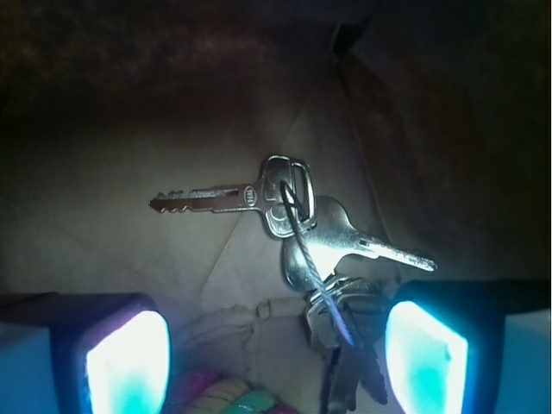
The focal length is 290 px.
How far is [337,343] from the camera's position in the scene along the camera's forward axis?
96 millimetres

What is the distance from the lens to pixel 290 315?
0.320 ft

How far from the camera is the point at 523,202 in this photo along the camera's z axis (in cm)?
7.7

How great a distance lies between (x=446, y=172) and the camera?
0.094m

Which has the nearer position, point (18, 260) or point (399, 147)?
point (18, 260)

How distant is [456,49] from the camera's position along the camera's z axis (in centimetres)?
6.8

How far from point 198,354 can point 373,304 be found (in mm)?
61

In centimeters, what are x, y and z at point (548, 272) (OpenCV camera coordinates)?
(8.9, 1.9, 7.9)

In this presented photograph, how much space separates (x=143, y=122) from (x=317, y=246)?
74 millimetres

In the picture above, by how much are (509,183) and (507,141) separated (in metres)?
0.013

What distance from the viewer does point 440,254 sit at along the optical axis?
0.103 meters

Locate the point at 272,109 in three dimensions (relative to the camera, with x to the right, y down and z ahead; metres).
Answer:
(0.004, -0.038, 0.105)

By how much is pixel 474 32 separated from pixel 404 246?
0.071 metres

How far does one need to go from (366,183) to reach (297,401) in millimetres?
82

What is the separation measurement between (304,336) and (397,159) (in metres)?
0.073

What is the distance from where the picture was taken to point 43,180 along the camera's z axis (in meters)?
0.088

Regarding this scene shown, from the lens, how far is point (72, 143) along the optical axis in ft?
0.299

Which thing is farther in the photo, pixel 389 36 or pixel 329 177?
pixel 329 177

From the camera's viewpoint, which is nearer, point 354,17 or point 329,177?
point 354,17

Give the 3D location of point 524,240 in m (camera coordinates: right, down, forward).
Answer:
(0.082, 0.009, 0.081)

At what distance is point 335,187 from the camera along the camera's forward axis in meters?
0.105
